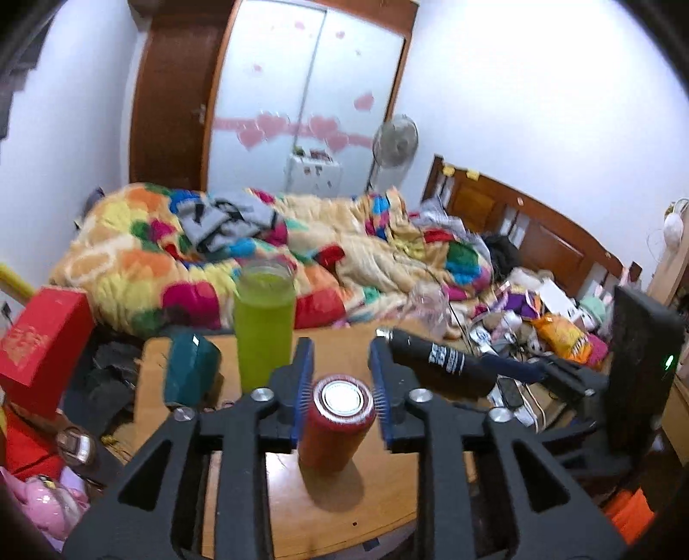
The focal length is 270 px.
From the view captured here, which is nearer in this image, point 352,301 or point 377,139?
point 352,301

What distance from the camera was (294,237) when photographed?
835 mm

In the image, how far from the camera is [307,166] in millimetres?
1672

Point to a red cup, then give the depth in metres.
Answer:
[338,424], 0.173 metres

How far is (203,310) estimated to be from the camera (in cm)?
49.9

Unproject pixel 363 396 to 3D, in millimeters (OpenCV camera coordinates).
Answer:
(15, 94, 196)

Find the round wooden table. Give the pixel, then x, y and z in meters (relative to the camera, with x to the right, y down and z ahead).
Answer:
[388, 496], at (0.048, 0.241, 0.218)

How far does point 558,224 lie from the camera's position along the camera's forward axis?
94.7 cm

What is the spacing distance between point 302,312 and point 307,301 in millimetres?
29

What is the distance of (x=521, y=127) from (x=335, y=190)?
1332mm

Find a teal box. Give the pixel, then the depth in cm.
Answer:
(190, 373), 24.2 cm

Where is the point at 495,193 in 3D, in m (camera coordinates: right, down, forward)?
(0.845, -0.477, 1.259)

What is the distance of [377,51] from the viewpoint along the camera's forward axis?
1663 mm

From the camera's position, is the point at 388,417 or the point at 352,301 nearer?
the point at 388,417

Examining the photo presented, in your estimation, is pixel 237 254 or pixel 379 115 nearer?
pixel 237 254

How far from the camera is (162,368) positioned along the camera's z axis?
291 mm

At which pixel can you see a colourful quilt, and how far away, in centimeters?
(247, 245), 70.9 centimeters

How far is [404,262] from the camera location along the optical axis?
2.956ft

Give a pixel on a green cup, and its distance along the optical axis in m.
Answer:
[265,330], 0.235 m

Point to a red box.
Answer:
[41,340]

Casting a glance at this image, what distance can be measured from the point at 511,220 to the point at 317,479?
145.5 centimetres

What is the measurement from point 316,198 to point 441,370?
1072 millimetres

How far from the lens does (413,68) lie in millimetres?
1717
